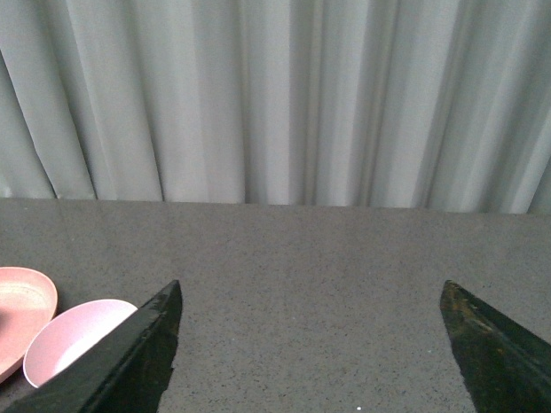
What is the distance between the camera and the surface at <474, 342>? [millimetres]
84mm

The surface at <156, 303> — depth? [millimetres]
85mm

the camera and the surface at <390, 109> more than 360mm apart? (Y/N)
Y

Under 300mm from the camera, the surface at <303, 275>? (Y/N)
N

